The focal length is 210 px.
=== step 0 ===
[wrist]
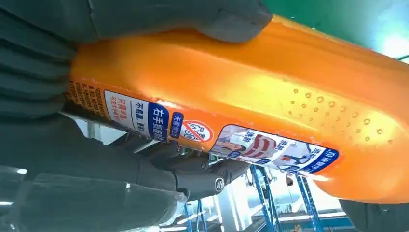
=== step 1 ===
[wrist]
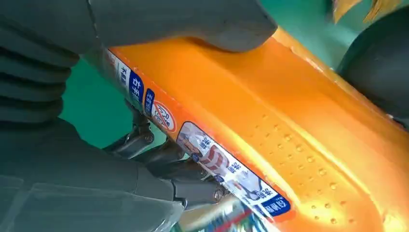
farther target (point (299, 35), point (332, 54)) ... point (332, 54)
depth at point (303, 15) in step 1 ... 34.0cm
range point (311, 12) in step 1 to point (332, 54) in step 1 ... 15.1cm
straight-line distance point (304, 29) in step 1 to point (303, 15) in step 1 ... 3.0cm
